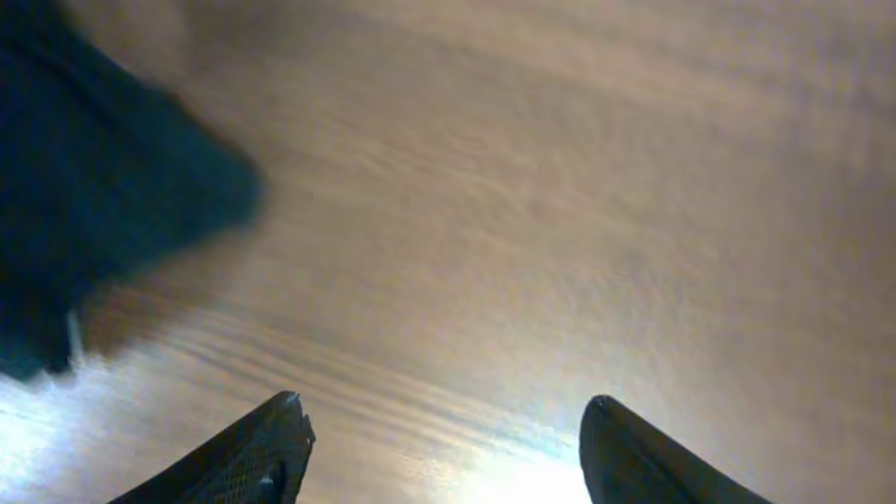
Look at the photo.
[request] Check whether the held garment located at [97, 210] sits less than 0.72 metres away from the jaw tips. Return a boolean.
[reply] True
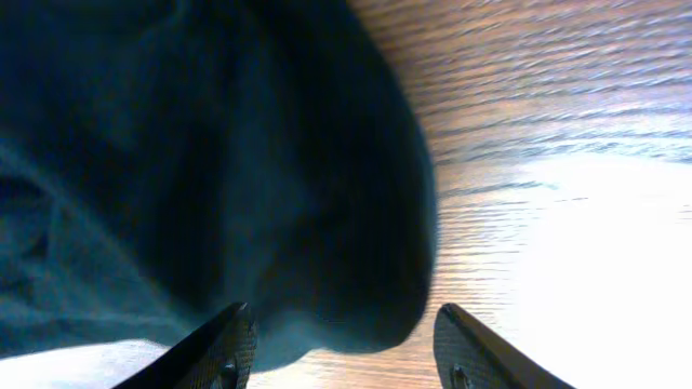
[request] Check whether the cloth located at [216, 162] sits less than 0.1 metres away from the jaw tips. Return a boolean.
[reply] True
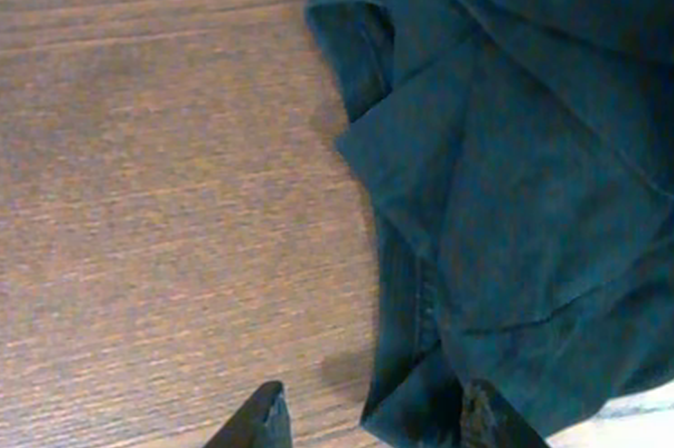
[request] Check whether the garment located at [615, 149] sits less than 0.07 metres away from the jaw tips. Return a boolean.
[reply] False
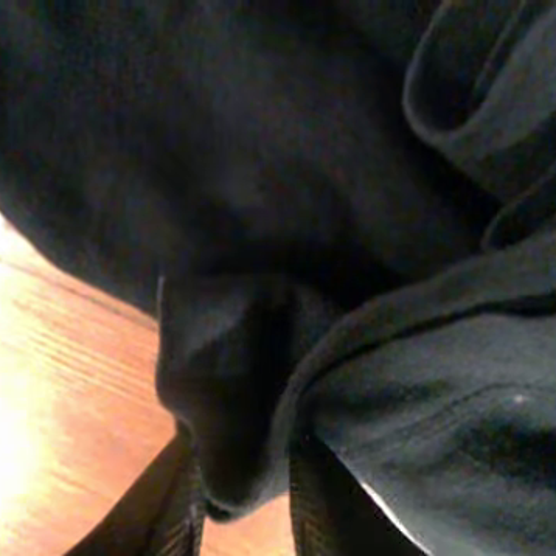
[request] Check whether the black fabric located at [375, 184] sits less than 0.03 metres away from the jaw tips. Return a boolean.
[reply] False
